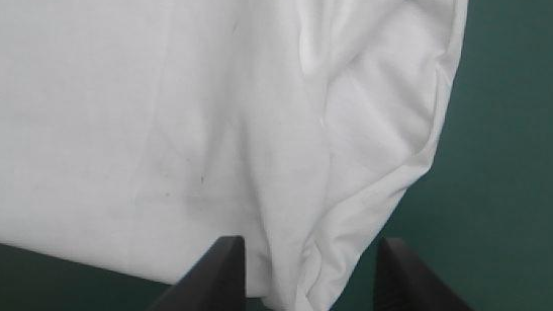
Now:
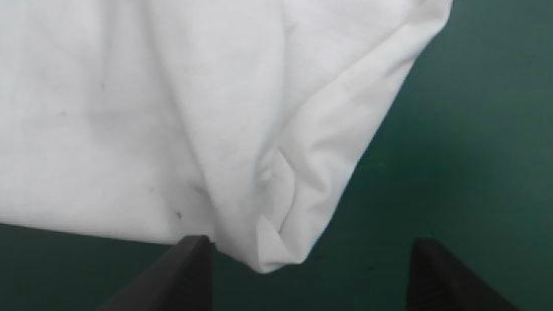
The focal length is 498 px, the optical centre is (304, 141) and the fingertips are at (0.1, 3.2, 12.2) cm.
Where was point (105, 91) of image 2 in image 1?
[203, 183]
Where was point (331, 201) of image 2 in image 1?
[344, 278]
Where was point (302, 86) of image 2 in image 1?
[333, 196]
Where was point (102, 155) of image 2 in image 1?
[192, 227]
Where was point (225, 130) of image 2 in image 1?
[288, 219]
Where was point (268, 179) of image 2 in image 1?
[308, 256]
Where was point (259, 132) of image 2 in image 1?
[308, 223]
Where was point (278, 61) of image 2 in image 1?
[325, 178]
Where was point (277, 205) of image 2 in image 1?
[307, 276]
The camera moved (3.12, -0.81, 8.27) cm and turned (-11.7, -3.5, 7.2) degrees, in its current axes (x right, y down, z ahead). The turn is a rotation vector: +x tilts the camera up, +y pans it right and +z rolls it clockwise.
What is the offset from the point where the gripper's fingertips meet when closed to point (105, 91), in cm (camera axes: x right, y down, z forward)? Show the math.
In image 1: (203, 183)
Lens distortion: small
With the camera's turn undone = (203, 183) rotated by (11.7, 3.5, -7.2) degrees = (234, 92)
Disparity in x = 234 - 105 = 129 px
Pixels from centre = 234 - 304 = -70 px
Depth = (focal length * move right - pixels from centre * move ahead) / disparity = (498 * 3.12 - (-70) * 8.27) / 129 = (1553.76 - (-578.9)) / 129 = 2132.66 / 129 = 16.5 cm
Right of the camera = (x - centre x) * depth / focal length = (105 - 304) * 16.5 / 498 = -6.6 cm
Down from the camera = (y - centre y) * depth / focal length = (91 - 141) * 16.5 / 498 = -1.7 cm
Offset = (right, down, depth) - fingertips = (-6.6, -1.7, 16.5) - (0.1, 3.2, 12.2) = (-6.7, -4.9, 4.3) cm
Would the fingertips close on that exact spot? no
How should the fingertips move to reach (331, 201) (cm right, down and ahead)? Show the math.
In image 1: (344, 278)
Lens distortion: small
With the camera's turn undone = (344, 278) rotated by (11.7, 3.5, -7.2) degrees = (383, 166)
Disparity in x = 383 - 331 = 52 px
Pixels from centre = 383 - 304 = 79 px
Depth = (focal length * move right - pixels from centre * move ahead) / disparity = (498 * 3.12 - 79 * 8.27) / 52 = (1553.76 - 653.33) / 52 = 900.43 / 52 = 17.3 cm
Right of the camera = (x - centre x) * depth / focal length = (331 - 304) * 17.3 / 498 = 0.9 cm
Down from the camera = (y - centre y) * depth / focal length = (201 - 141) * 17.3 / 498 = 2.1 cm
Offset = (right, down, depth) - fingertips = (0.9, 2.1, 17.3) - (0.1, 3.2, 12.2) = (0.8, -1.1, 5.1) cm
Would the fingertips close on that exact spot? no
